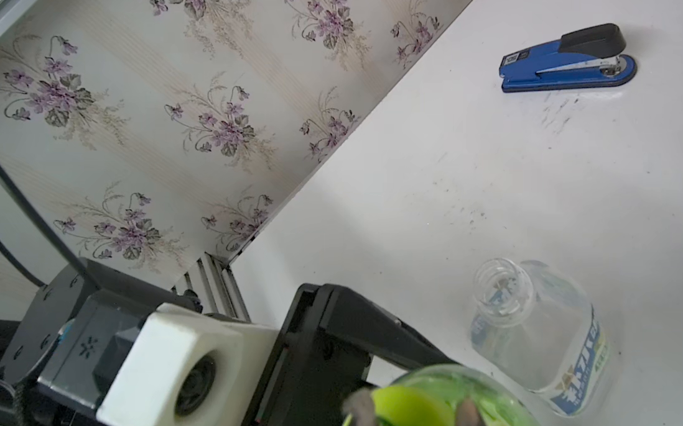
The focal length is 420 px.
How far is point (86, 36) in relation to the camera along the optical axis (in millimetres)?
566

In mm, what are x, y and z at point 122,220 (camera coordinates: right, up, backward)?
(-319, -7, -693)

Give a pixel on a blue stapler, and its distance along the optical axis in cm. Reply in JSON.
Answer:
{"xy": [570, 59], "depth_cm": 43.0}

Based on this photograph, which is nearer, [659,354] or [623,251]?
[659,354]

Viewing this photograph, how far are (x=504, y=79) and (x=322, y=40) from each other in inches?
12.24

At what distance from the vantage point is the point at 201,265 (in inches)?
30.19

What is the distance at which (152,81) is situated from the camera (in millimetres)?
618

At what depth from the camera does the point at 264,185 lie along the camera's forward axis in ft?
2.50

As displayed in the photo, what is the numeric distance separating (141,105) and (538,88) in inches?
21.20

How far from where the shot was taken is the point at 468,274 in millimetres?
435

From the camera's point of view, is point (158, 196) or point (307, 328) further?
point (158, 196)

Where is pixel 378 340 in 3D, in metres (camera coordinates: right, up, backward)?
(0.018, -0.051, -0.184)

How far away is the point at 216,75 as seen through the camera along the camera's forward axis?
0.65 metres

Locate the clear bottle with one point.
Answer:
(542,332)

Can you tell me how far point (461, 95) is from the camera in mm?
569

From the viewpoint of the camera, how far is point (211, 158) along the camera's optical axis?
702 mm

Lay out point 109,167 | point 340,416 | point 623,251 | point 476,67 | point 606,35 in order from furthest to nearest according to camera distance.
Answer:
point 109,167 > point 476,67 > point 606,35 > point 623,251 > point 340,416

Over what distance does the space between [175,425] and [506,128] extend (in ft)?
1.52

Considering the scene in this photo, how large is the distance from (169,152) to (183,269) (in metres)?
0.20
